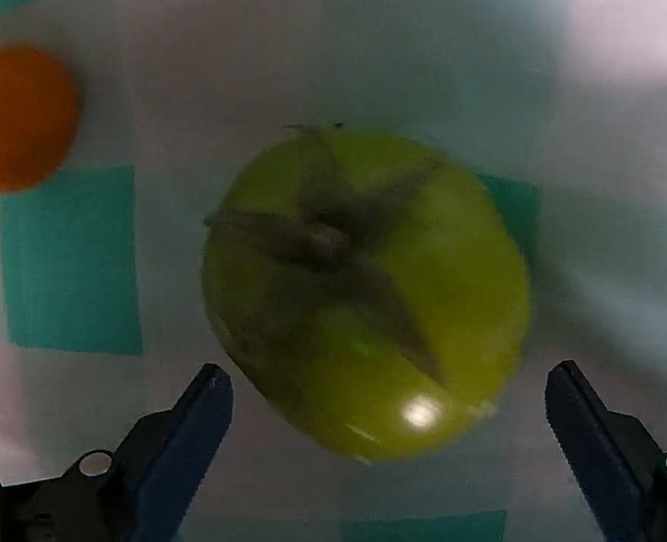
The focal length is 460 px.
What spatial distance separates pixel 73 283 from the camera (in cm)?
11.7

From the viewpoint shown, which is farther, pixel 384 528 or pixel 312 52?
pixel 384 528

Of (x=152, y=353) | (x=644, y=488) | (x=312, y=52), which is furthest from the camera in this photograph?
(x=152, y=353)

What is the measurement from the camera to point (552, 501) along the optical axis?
118 mm

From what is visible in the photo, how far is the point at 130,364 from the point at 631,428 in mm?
123

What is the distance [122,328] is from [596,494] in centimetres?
12.1

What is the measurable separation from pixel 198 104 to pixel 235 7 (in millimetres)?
25

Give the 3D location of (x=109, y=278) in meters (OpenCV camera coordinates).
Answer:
(-0.061, 0.003, 0.116)

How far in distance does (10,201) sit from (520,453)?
167 mm

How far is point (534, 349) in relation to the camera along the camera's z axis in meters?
0.110

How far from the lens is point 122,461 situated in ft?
0.242

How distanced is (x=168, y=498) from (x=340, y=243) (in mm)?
58

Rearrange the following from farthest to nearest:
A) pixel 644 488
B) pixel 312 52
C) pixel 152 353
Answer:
1. pixel 152 353
2. pixel 312 52
3. pixel 644 488

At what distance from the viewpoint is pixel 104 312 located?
0.386 ft

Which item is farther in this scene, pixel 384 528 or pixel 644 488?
pixel 384 528

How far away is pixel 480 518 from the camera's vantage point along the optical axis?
0.397 feet

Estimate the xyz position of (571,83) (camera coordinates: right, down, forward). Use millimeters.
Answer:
(59, -47, 99)

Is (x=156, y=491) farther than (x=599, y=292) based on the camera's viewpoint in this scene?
No

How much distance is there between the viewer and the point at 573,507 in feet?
0.388

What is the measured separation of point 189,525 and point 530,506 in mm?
106

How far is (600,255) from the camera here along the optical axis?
0.105 m

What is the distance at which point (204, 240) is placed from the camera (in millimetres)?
113

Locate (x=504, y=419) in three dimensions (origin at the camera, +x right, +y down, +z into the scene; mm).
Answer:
(45, 41, 115)
